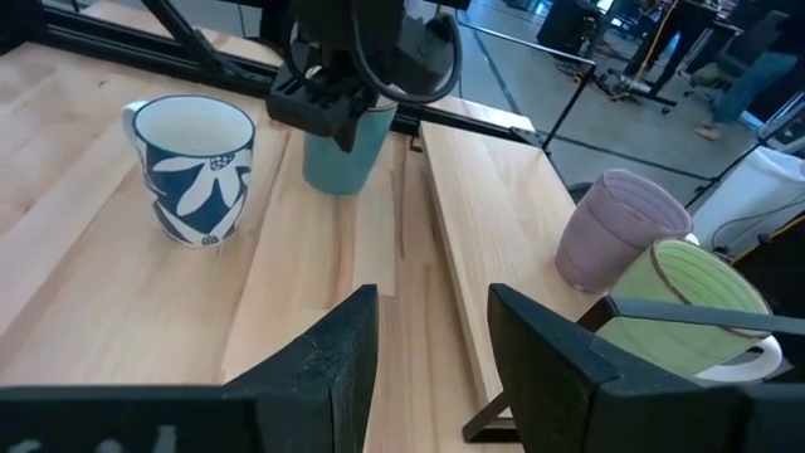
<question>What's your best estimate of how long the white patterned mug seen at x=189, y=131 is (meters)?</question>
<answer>It's 0.13 m long.</answer>
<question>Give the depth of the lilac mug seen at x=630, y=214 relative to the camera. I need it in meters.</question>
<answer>Somewhere near 0.33 m.</answer>
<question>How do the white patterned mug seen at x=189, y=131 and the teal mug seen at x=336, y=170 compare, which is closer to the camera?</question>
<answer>That would be the white patterned mug.</answer>
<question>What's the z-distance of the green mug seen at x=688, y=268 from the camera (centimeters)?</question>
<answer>Around 31 cm.</answer>
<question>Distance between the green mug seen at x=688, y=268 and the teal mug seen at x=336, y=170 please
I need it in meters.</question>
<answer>~0.33 m</answer>
